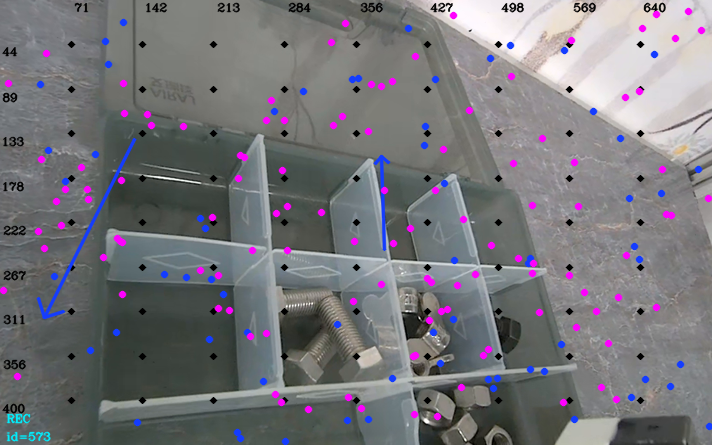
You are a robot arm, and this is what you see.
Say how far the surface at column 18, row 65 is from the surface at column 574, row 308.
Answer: roughly 460 millimeters
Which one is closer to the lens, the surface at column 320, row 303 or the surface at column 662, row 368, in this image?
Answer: the surface at column 320, row 303
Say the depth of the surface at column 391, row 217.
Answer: roughly 360 millimeters
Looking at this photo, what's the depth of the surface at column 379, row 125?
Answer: roughly 394 millimeters
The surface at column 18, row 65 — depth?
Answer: roughly 256 millimeters
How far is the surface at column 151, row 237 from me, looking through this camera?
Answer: roughly 201 millimeters
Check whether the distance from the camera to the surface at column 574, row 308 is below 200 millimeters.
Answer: no
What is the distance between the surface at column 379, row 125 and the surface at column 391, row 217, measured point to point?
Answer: roughly 79 millimeters
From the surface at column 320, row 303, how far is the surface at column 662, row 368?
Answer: roughly 403 millimeters
